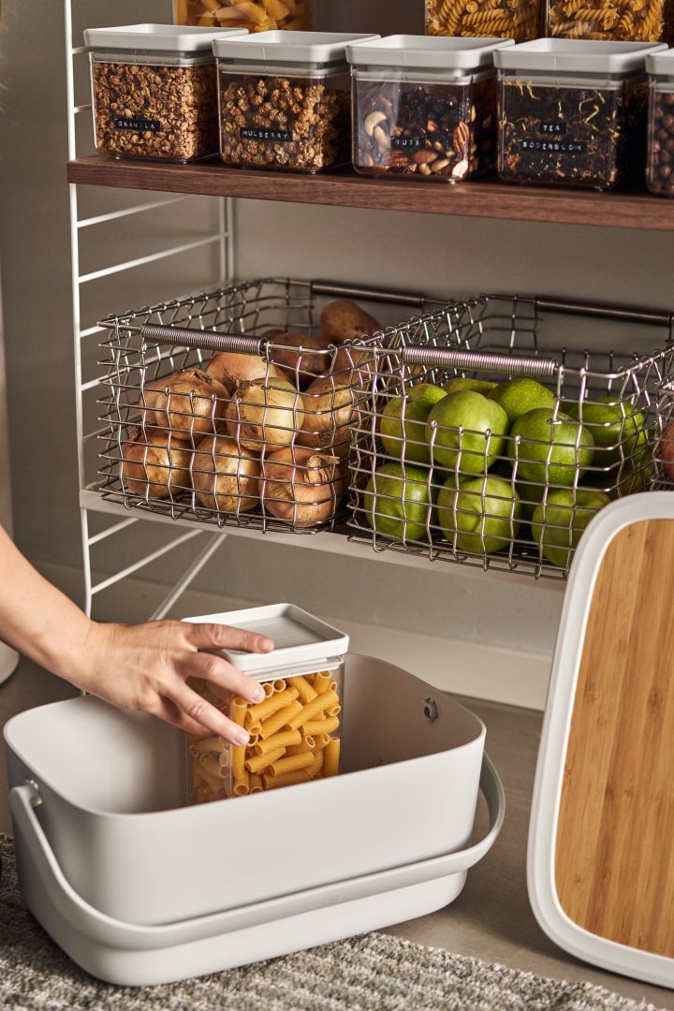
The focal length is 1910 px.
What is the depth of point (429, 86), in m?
1.44
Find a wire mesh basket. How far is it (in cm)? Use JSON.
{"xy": [238, 403], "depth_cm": 153.8}
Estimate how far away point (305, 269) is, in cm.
183.5
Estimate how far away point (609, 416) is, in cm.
145.2
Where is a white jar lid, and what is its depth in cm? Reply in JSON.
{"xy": [425, 51], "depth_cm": 142.4}
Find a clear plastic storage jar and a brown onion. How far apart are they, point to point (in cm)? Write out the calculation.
Clear plastic storage jar: at (282, 709), depth ≈ 140.9 cm
Brown onion: at (302, 485), depth ≈ 153.6 cm
Difference across the image ≈ 16.6 cm
Depth difference = 153.6 − 140.9 = 12.7 cm
Straight-line distance = √(difference across the image² + depth difference²) = √(16.6² + 12.7²) = 20.9 cm
